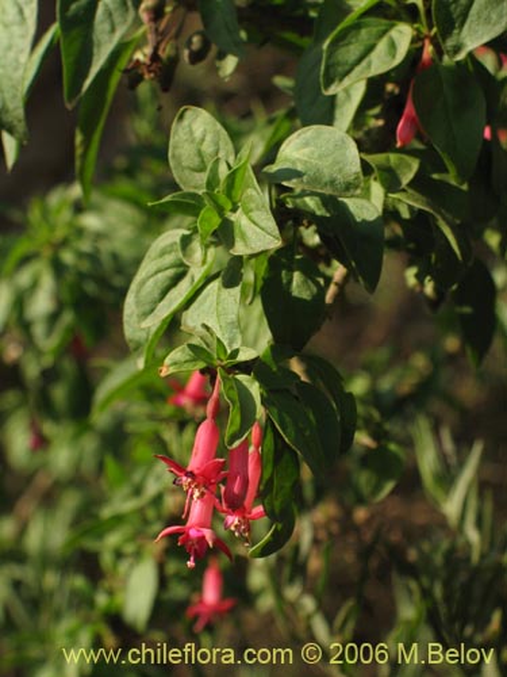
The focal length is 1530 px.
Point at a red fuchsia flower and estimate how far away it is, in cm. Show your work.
Location: (200, 459)
Edge pixels: (184, 516), (216, 381)
Size in pixels = √((216 − 184)² + (516 − 381)²) = 139 px
Actual size ≈ 2.3 cm
Distance = focal length × actual size / size in pixels = 1530 × 2.3 / 139 = 25.3 cm
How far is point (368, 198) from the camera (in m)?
0.259
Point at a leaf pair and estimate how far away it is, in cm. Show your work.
Location: (218, 186)
Edge pixels: (177, 115), (257, 252)
Size in pixels = √((257 − 177)² + (252 − 115)²) = 159 px
Actual size ≈ 2.6 cm
Distance = focal length × actual size / size in pixels = 1530 × 2.6 / 159 = 25.0 cm
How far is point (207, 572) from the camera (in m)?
0.384
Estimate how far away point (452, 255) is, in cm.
26.1
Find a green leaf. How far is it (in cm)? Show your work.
Location: (98, 113)
Edge pixels: (85, 201), (118, 45)
Size in pixels = √((118 − 85)² + (201 − 45)²) = 159 px
Actual size ≈ 3.0 cm
Distance = focal length × actual size / size in pixels = 1530 × 3.0 / 159 = 28.9 cm
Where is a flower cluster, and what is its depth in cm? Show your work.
Location: (215, 485)
Edge pixels: (210, 574), (219, 381)
Size in pixels = √((219 − 210)² + (574 − 381)²) = 193 px
Actual size ≈ 3.2 cm
Distance = focal length × actual size / size in pixels = 1530 × 3.2 / 193 = 25.4 cm
